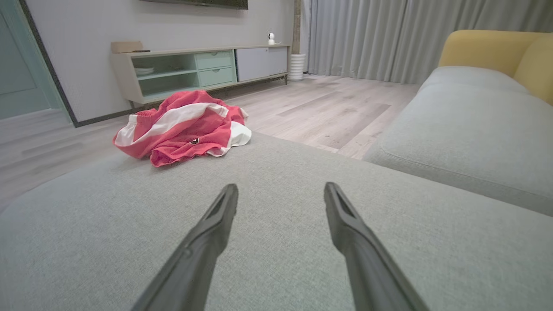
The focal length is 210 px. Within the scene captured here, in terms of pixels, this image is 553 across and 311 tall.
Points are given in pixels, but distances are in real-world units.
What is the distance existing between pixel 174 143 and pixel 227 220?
1.154 feet

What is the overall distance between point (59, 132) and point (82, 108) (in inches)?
10.00

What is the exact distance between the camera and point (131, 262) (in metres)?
0.219

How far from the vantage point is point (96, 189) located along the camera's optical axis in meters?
0.334

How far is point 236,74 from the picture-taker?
231.0 cm

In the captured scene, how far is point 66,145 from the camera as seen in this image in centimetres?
142.5

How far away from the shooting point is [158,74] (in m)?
1.755

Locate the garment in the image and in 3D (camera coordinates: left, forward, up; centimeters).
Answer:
(181, 125), at (17.7, 39.3, 8.8)

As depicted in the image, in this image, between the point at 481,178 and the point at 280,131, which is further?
the point at 280,131

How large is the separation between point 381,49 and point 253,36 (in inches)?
75.26

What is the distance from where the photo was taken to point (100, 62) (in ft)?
5.540

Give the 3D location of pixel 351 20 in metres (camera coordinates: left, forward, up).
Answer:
(-1.145, 3.220, 2.349)

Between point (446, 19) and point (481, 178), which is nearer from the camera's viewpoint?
point (481, 178)

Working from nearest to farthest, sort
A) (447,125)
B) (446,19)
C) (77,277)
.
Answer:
(77,277) → (447,125) → (446,19)

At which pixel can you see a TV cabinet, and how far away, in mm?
(195, 69), 1967 mm

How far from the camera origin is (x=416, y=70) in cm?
297.4

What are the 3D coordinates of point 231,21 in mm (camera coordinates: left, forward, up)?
(522, 2437, 1760)

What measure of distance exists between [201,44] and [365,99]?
1.861 meters

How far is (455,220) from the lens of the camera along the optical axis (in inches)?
9.66
